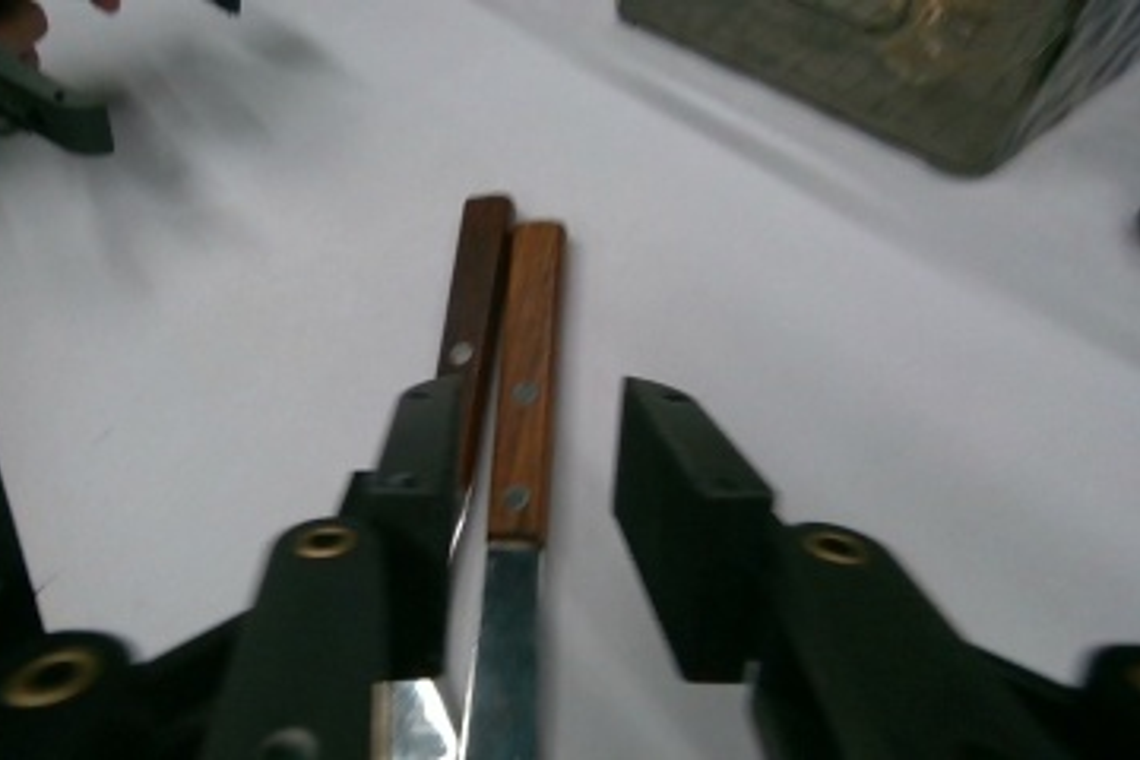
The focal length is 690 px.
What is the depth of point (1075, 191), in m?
0.178
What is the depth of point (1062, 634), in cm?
12.4
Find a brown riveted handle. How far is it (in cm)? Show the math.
Pixel: (524, 406)
Edge pixels: (501, 381), (552, 385)
Apparent size = √((552 − 501)² + (385 − 381)²) = 51 px
True size ≈ 1.2 cm
Distance = focal length × true size ÷ apparent size = 690 × 1.2 ÷ 51 = 16.2 cm
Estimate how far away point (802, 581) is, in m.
0.064
